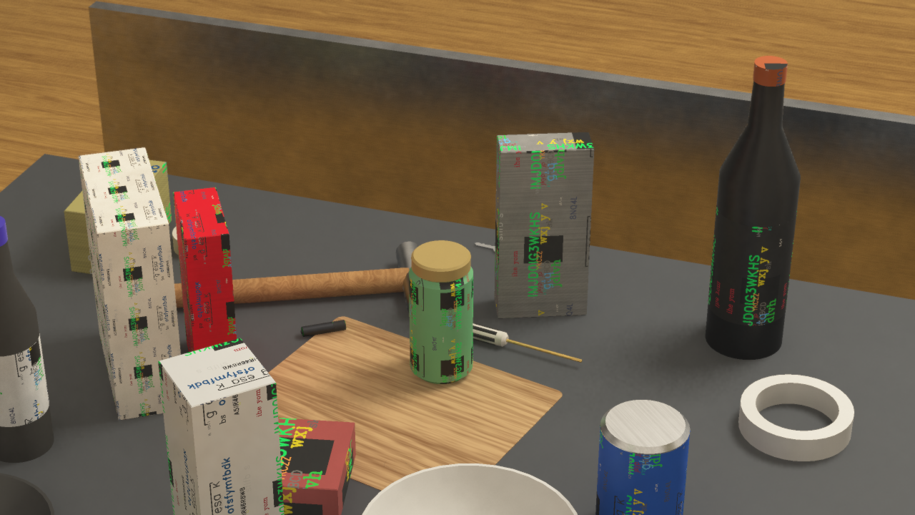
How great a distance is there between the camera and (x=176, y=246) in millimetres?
1923

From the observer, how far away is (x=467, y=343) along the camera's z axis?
1.705 metres

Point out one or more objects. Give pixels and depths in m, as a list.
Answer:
- box (204, 268): 1.640 m

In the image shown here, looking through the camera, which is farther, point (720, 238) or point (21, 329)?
point (720, 238)

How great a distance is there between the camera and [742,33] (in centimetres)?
413.0

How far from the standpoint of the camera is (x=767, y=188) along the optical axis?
1.662 metres

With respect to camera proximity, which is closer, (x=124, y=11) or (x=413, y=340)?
(x=413, y=340)

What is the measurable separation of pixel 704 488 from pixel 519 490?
179 mm

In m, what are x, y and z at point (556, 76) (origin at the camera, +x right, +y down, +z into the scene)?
(0.112, -0.205, 2.036)

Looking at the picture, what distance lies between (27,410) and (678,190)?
0.816 m

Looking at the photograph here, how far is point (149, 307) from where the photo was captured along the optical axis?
161.8cm

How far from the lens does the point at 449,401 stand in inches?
66.74

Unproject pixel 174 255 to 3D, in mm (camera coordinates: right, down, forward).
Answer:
(-304, -2, 1927)

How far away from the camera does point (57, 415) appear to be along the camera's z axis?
1.676 meters

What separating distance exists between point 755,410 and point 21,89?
2.583 meters

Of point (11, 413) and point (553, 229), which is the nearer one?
point (11, 413)

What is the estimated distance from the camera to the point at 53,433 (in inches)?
64.67

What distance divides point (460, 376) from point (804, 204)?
1.701ft
